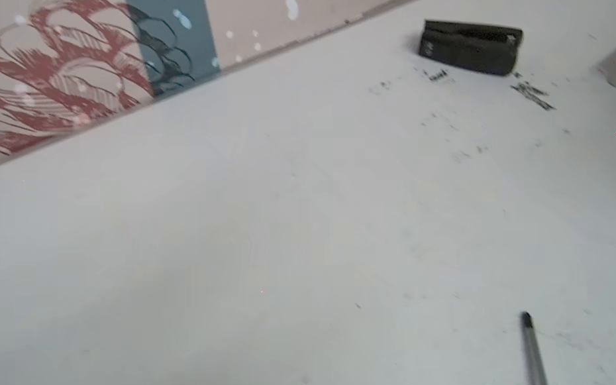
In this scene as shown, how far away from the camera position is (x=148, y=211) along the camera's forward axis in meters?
0.363

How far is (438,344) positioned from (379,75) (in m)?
0.294

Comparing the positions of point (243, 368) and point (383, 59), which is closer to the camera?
point (243, 368)

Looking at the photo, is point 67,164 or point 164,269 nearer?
point 164,269

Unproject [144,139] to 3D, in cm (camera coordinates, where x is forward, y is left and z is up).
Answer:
(42.5, 16.2, 4.9)

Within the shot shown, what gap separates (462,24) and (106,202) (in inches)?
16.22

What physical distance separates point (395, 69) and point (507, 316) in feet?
0.937

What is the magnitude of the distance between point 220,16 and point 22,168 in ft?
0.868

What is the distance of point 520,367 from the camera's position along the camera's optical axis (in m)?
0.286

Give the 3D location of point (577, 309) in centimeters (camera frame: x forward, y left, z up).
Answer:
(31.4, -17.5, -7.2)

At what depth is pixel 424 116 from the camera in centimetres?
45.1

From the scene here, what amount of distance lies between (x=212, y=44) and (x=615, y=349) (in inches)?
17.92

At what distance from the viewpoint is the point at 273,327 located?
29.8cm

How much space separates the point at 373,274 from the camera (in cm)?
32.7

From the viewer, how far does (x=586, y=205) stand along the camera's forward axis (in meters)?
0.375

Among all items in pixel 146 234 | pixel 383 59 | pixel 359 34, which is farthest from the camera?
pixel 359 34

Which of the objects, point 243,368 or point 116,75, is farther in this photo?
point 116,75

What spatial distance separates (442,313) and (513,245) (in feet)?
0.270

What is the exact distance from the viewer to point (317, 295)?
0.315 meters

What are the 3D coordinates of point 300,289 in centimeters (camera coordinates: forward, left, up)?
(31.8, 0.7, -6.4)

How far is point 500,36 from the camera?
506mm

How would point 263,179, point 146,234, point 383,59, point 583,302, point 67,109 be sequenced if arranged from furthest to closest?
point 383,59 → point 67,109 → point 263,179 → point 146,234 → point 583,302

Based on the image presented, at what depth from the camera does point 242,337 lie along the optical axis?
292 millimetres
